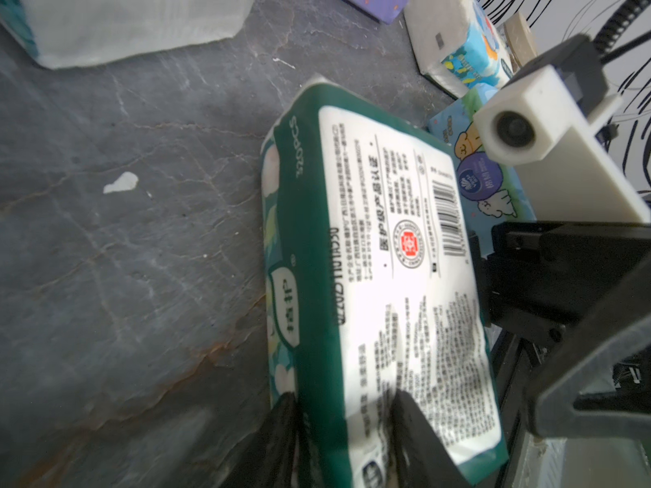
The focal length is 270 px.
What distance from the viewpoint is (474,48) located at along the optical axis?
26.0 cm

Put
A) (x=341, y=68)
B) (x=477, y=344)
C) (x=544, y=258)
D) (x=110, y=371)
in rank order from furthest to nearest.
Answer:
(x=341, y=68) → (x=544, y=258) → (x=477, y=344) → (x=110, y=371)

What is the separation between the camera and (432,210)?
117 millimetres

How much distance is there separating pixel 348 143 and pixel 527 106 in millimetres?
82

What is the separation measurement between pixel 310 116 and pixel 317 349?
0.074 meters

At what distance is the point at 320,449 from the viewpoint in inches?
3.06

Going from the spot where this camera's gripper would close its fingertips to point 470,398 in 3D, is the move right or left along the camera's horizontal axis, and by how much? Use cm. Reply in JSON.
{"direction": "right", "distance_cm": 5.0}

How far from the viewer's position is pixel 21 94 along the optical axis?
9.5cm

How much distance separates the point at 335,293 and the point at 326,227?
20mm

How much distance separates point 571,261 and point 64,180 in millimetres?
210

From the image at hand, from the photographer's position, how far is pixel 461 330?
11.0 cm

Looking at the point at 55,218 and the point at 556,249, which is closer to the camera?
the point at 55,218

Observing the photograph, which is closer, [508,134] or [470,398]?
[470,398]

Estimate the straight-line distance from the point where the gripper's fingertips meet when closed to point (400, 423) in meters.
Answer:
0.022

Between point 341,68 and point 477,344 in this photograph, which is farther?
point 341,68

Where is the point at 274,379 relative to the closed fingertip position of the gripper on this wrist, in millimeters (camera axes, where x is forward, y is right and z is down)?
(11, -26, -3)

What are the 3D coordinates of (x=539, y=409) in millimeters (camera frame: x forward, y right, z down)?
(82, 69, 50)

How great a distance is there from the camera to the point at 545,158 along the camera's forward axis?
0.420 ft

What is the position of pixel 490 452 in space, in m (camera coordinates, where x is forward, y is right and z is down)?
(0.101, 0.065, 0.076)

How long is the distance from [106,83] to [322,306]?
11.3 centimetres

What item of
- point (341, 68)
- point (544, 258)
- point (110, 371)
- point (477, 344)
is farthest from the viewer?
point (341, 68)

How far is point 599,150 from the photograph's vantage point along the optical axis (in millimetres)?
112

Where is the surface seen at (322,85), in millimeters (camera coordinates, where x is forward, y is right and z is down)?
(101, -1, -54)

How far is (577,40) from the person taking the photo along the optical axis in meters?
0.105

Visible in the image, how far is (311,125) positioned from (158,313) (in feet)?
0.268

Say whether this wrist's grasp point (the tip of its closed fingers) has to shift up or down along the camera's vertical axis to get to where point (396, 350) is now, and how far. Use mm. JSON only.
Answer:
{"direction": "up", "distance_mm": 18}

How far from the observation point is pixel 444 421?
94 millimetres
